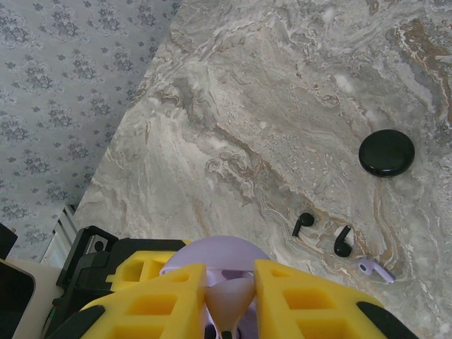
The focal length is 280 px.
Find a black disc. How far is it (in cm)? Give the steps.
Position in the image: (386, 151)
Endpoints: (387, 129), (387, 176)
Size in pixels = 176 − 129 = 47 px
Physical size ≈ 4.8 cm
Distance = focal length × physical size ÷ size in pixels = 280 × 4.8 ÷ 47 = 28.6 cm
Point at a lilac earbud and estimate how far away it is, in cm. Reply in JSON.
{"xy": [366, 265], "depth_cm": 25.8}
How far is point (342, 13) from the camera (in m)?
0.359
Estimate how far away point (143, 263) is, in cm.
13.2
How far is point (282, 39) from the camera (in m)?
0.408
